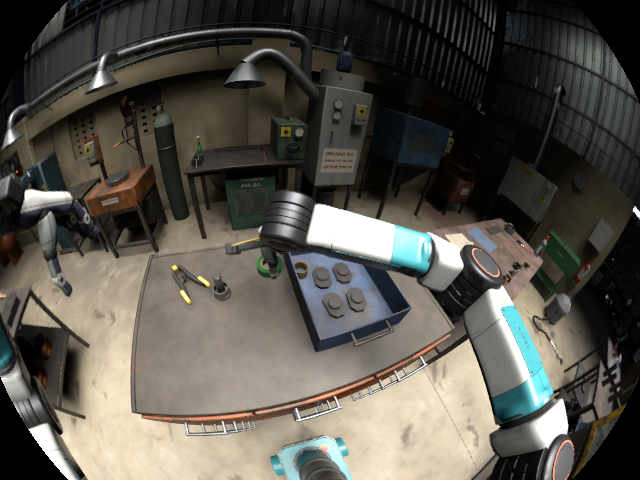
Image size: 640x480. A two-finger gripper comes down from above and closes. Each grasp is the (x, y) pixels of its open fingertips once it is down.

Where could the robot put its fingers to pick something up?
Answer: [[208, 282], [229, 285]]

